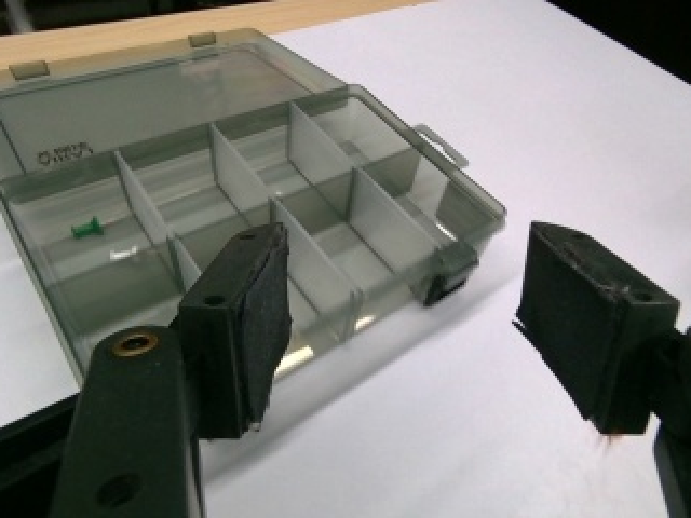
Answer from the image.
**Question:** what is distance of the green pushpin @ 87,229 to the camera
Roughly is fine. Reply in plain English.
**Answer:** Its depth is about 24 cm.

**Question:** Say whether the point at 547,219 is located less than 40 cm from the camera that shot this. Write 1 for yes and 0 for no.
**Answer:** 1

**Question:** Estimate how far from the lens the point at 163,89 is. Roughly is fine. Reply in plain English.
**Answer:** Roughly 32 cm.

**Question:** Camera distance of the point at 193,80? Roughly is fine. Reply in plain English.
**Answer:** The camera is 33 cm from the point at 193,80.

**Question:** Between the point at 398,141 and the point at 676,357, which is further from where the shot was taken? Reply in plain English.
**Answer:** Farther: the point at 398,141

